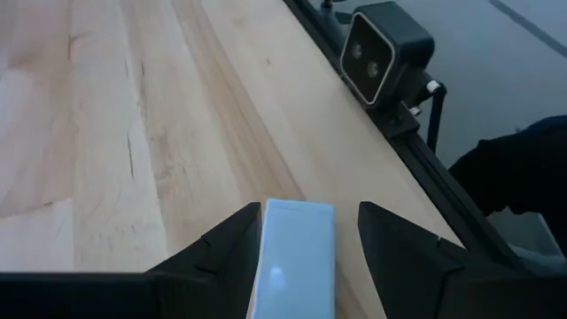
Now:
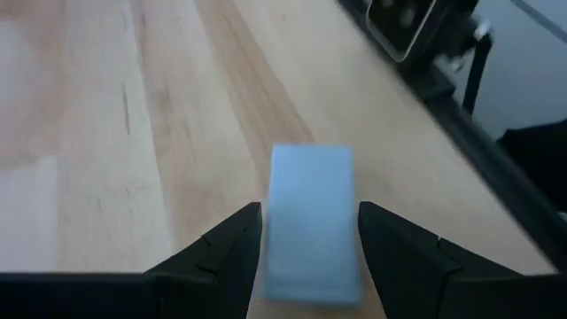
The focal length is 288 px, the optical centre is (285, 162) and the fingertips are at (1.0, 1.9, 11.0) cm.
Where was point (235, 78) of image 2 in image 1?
[226, 123]
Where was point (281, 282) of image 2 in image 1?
[268, 312]
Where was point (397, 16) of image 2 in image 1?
[365, 66]
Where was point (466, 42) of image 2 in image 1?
[422, 93]
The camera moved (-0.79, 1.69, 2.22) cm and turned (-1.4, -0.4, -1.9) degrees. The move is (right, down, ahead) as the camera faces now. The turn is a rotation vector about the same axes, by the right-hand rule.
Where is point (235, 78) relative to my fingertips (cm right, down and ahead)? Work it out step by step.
In image 1: (226, 123)
Lens distortion: small
Without the rotation = (226, 123) rotated by (1.4, 0.4, 1.9) degrees = (229, 114)
Parallax in y = 114 − 78 = 36 px
Pixels from centre = 114 − 162 = -48 px
Depth = (focal length × move down − pixels from centre × move ahead) ÷ parallax = (288 × 1.69 − (-48) × 2.22) ÷ 36 = (486.72 − (-106.56)) ÷ 36 = 593.28 ÷ 36 = 16.5 cm
Right of the camera = (x − centre x) × depth ÷ focal length = (235 − 285) × 16.5 ÷ 288 = -2.9 cm
Down from the camera = (y − centre y) × depth ÷ focal length = (78 − 162) × 16.5 ÷ 288 = -4.8 cm
From the fingertips = (right, down, depth) − fingertips = (-2.9, -4.8, 16.5) − (1.0, 1.9, 11.0) = (-3.9, -6.7, 5.5) cm
Between the fingers? no
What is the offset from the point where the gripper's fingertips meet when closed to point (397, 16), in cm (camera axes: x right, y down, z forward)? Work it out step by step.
In image 1: (365, 66)
Lens distortion: small
Without the rotation = (365, 66) rotated by (1.4, 0.4, 1.9) degrees = (371, 61)
Parallax in y = 61 − 16 = 45 px
Pixels from centre = 61 − 162 = -101 px
Depth = (focal length × move down − pixels from centre × move ahead) ÷ parallax = (288 × 1.69 − (-101) × 2.22) ÷ 45 = (486.72 − (-224.22)) ÷ 45 = 710.94 ÷ 45 = 15.8 cm
Right of the camera = (x − centre x) × depth ÷ focal length = (397 − 285) × 15.8 ÷ 288 = 6.1 cm
Down from the camera = (y − centre y) × depth ÷ focal length = (16 − 162) × 15.8 ÷ 288 = -8.0 cm
From the fingertips = (right, down, depth) − fingertips = (6.1, -8.0, 15.8) − (1.0, 1.9, 11.0) = (5.1, -9.9, 4.8) cm
Between the fingers? no
